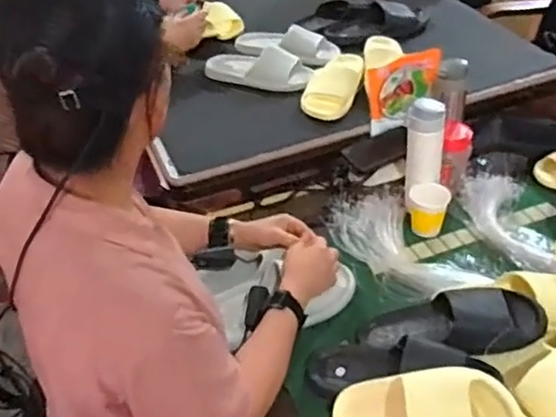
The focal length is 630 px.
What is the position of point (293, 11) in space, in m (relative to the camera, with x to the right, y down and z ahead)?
(0.042, -0.552, 1.756)

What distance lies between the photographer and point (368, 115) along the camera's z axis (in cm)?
122.8

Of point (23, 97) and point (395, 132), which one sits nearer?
point (23, 97)

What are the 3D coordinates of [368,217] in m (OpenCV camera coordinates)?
(0.166, 0.016, 1.159)

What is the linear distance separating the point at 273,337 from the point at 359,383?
135 mm

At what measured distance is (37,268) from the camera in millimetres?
701

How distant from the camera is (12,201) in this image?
0.779 m

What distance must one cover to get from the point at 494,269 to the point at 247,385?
493mm

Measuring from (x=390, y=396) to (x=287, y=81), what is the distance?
75.8 cm

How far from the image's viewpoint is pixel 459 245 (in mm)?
1116

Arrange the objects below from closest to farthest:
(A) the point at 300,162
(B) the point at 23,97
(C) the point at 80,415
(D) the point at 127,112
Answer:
1. (B) the point at 23,97
2. (D) the point at 127,112
3. (C) the point at 80,415
4. (A) the point at 300,162

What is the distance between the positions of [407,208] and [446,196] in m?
0.091

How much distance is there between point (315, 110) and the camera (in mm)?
1277

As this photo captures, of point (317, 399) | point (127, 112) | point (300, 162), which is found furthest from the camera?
point (300, 162)

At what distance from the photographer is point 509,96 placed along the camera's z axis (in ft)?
4.285

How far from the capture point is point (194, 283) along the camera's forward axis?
873 mm

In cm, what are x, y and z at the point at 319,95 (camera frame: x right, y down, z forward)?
(8.5, -23.2, 129.2)

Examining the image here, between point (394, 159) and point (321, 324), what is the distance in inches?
14.70

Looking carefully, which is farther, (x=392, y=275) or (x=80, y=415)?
(x=392, y=275)

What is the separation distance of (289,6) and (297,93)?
1.672 feet

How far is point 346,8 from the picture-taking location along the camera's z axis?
154.4cm

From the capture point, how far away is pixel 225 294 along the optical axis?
1.012 m

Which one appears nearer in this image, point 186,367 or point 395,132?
point 186,367
